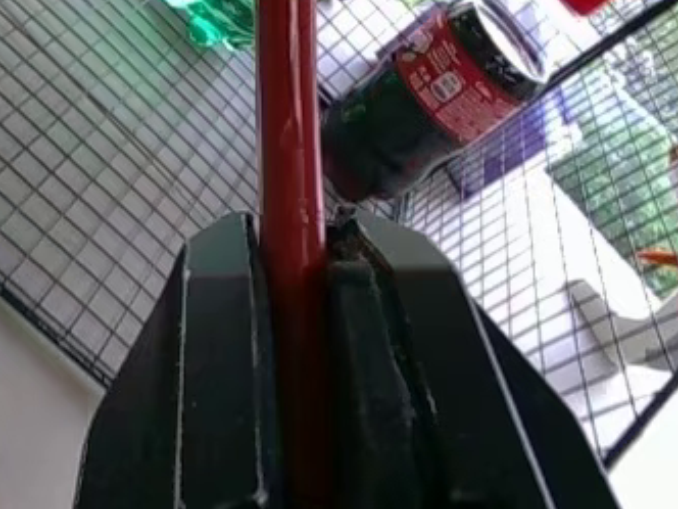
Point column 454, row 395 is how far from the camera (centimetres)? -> 6.7 centimetres
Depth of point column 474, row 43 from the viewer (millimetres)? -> 366 millimetres
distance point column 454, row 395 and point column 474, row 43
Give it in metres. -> 0.321 metres
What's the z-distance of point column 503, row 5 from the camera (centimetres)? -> 37.5 centimetres
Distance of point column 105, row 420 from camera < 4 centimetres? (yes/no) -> No
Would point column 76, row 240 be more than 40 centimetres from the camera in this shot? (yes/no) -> No
